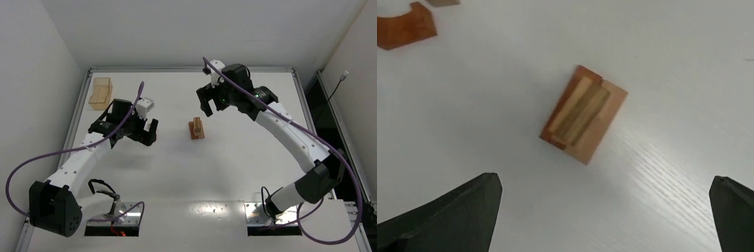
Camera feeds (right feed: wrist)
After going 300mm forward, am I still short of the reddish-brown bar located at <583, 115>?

no

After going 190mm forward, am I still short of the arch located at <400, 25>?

yes

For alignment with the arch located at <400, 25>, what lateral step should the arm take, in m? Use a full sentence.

The off-center distance of the arch located at <400, 25> from the gripper centerline is 0.220m left.

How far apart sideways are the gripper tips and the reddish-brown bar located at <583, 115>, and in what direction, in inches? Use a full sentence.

In the left-right direction, the reddish-brown bar located at <583, 115> is displaced from the claw by 0.7in left.

